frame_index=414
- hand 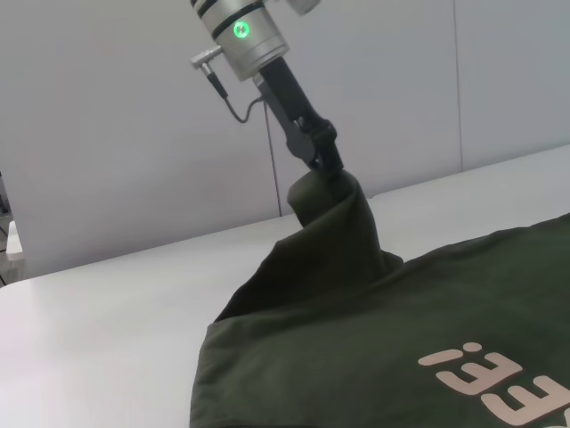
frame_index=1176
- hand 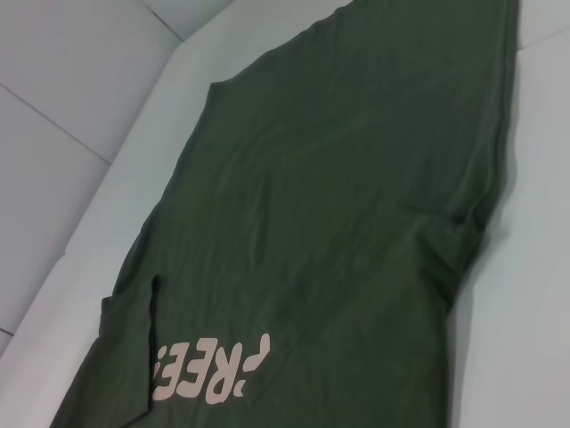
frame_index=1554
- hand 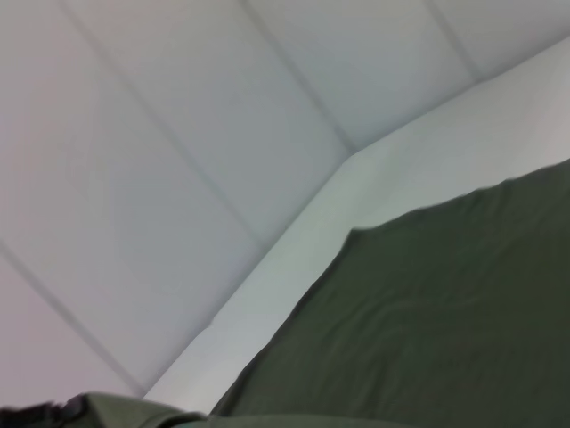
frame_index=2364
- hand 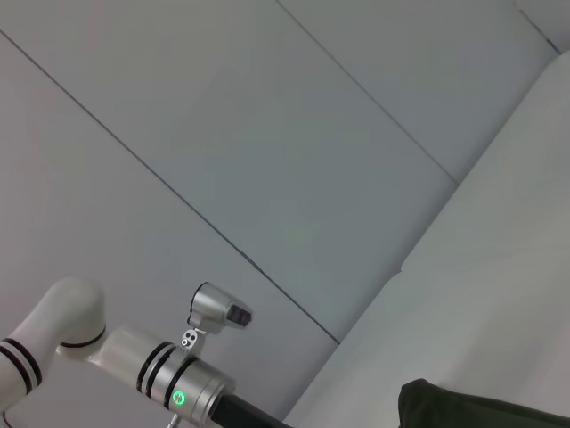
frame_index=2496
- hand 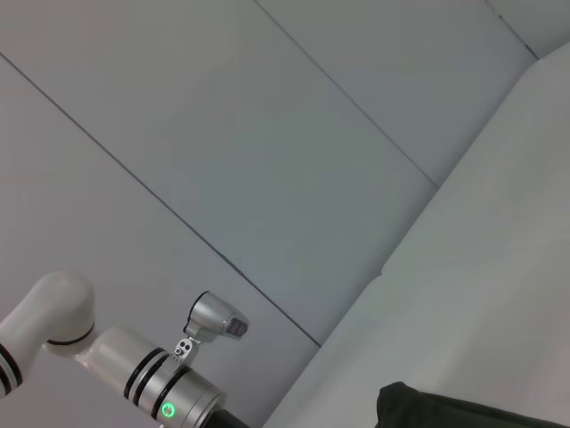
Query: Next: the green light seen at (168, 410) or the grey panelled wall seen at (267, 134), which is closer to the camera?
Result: the green light
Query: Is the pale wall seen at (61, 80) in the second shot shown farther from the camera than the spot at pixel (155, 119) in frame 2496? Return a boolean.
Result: true
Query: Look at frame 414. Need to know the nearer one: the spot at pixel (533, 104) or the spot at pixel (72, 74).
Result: the spot at pixel (72, 74)
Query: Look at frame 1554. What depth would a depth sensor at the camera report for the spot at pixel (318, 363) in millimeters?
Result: about 574 mm
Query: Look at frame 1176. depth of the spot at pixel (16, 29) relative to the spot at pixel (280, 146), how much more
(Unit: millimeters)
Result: about 447 mm
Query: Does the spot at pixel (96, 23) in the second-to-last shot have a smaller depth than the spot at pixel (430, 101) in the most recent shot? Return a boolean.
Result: true
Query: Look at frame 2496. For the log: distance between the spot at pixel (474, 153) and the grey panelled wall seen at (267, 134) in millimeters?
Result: about 391 mm
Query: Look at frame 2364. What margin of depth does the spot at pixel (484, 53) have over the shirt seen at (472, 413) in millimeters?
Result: about 607 mm
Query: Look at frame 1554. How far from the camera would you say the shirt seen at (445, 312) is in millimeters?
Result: about 488 mm
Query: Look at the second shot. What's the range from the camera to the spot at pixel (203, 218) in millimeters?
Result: about 639 mm
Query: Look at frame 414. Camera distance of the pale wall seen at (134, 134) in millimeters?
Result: about 818 mm
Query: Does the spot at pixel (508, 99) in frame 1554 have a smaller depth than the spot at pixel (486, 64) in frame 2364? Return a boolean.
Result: true
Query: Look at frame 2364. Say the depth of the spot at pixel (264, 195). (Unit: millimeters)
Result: about 927 mm
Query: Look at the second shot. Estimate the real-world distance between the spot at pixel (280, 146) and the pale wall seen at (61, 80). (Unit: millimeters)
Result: about 693 mm
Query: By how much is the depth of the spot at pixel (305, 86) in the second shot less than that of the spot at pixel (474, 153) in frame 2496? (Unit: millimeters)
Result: 365 mm
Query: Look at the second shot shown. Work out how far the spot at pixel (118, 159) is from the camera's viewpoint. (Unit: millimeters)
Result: about 1107 mm
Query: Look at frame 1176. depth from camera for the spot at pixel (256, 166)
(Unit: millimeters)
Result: about 620 mm
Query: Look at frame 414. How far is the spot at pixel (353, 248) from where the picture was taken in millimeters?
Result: about 556 mm
